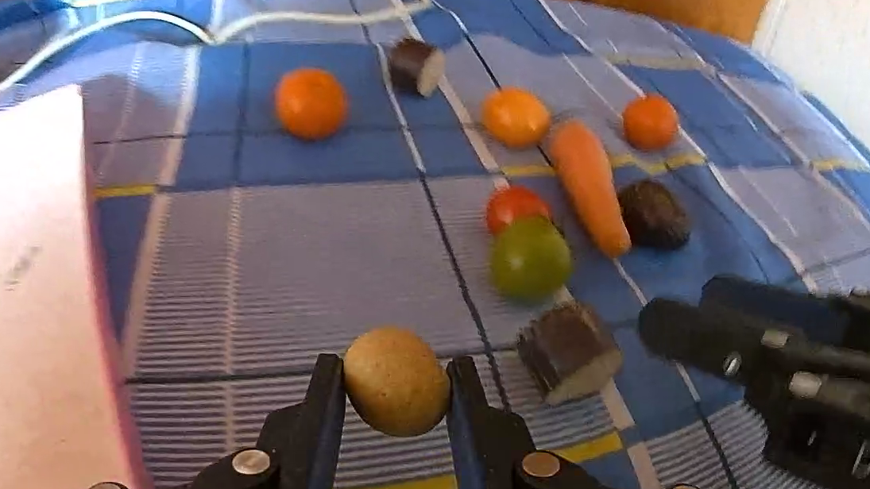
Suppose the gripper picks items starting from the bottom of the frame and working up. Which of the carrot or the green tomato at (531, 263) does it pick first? The green tomato.
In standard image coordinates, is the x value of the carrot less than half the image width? No.
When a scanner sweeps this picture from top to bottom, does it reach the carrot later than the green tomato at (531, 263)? No.
